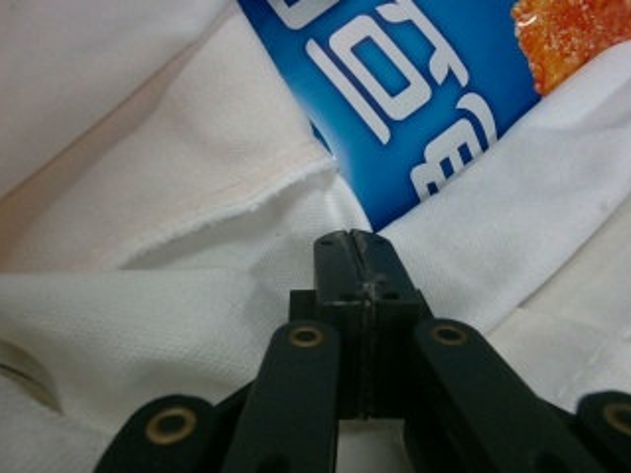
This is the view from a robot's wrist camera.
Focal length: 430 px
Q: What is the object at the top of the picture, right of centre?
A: It looks like a blue food packet with white lettering.
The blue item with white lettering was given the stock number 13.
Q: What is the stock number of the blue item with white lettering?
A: Stock number 13.
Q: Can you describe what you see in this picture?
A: A closed black gripper is in front of crumpled pale cloth, with a blue item bearing white lettering and a picture of orange-red food partly tucked among the folds.
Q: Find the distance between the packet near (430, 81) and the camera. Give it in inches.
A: Close to 4.9 inches.
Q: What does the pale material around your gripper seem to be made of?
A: It seems to be made of woven fabric.
